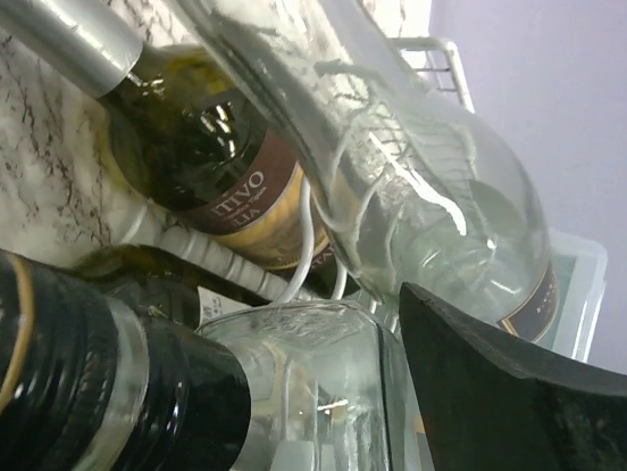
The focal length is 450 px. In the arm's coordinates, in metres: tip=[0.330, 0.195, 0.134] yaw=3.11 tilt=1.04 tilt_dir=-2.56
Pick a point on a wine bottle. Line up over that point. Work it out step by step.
Wine bottle: at (190, 143)
Spot straight below the gripper: (135, 249)
Error right in the picture ≈ 0.019 m
Error up in the picture ≈ 0.044 m
Picture right, in the arm's axes = (cos(yaw), sin(yaw)) = (cos(3.11), sin(3.11)) = (-1.000, 0.032)
Picture up, in the arm's axes = (-sin(yaw), cos(yaw)) = (-0.032, -1.000)
Move = error right × picture right + error up × picture up = 0.019 × (-1.000, 0.032) + 0.044 × (-0.032, -1.000) = (-0.020, -0.043) m
New position = tip + move = (0.330, 0.195) + (-0.020, -0.043) = (0.310, 0.152) m
Length of the move = √((-0.020)² + (-0.043)²) = 0.047 m
Lined up to begin with (within 0.02 m)? 0.047 ≥ 0.02, so no
